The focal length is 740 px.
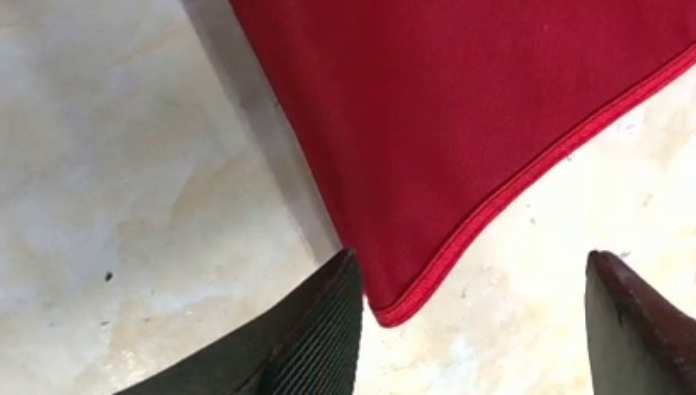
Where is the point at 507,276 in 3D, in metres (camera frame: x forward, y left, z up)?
(0.226, -0.050, -0.025)

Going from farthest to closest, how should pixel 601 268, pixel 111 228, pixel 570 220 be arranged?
pixel 570 220, pixel 111 228, pixel 601 268

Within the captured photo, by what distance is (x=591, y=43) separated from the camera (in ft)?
0.65

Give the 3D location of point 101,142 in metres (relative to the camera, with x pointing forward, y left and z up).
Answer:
(0.144, 0.044, 0.010)

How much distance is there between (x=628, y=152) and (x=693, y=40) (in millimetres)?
42

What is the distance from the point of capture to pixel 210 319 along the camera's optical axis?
0.17 m

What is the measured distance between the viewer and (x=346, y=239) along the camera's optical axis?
0.590 ft

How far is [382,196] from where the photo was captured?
0.582 feet

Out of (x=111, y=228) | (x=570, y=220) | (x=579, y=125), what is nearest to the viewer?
(x=111, y=228)

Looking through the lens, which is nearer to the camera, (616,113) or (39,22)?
(39,22)

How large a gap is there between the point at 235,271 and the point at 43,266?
0.129ft

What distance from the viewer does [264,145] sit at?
16.2 centimetres

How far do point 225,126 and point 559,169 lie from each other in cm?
10.8

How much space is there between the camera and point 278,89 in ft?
0.51

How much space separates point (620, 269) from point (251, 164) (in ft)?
0.26

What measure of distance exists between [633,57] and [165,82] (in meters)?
0.14

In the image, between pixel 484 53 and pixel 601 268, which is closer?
pixel 601 268

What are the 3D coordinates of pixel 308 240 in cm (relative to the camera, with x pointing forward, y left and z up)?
(17.9, 0.8, -1.0)

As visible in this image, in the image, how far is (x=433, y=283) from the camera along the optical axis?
195 mm

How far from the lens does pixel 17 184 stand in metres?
0.14

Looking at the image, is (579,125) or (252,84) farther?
(579,125)

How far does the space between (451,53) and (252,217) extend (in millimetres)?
59

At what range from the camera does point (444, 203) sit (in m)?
0.19
